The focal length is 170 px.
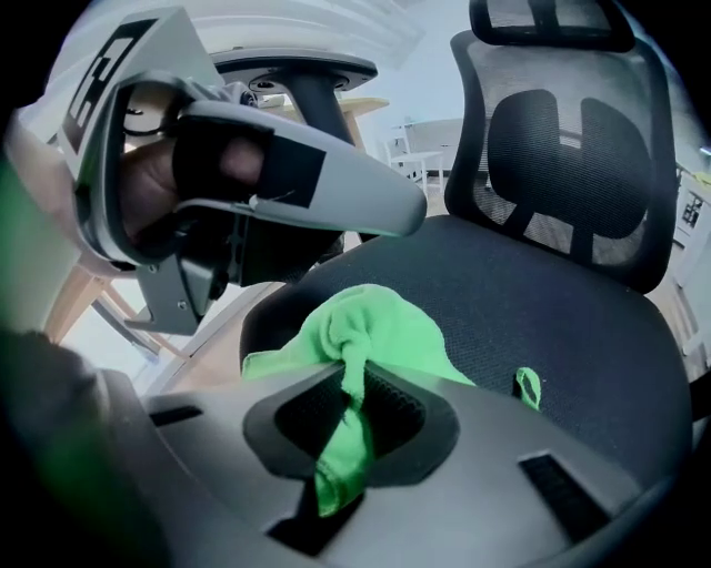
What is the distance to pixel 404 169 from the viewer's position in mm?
1879

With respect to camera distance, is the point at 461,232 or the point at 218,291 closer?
the point at 218,291

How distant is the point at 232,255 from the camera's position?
0.290ft

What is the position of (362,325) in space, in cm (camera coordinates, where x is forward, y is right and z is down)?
(11.2, 0.5, 3.2)

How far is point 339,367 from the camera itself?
0.10 metres

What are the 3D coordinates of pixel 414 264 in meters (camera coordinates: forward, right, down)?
(0.197, 0.072, -0.019)

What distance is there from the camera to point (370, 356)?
4.09 inches

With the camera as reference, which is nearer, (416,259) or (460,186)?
(416,259)

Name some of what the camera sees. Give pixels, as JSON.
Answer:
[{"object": "seat", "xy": [532, 322]}, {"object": "mesh backrest", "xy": [568, 156]}]

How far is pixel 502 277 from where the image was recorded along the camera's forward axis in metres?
0.16

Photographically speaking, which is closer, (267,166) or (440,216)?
(267,166)

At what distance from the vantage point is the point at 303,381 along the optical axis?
0.07 meters

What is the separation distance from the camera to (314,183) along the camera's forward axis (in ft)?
0.15

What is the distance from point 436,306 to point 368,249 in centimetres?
12.1

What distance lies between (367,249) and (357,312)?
131mm

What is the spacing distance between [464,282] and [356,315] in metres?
0.13

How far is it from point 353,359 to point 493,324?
128mm

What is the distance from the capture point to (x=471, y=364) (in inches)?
4.05
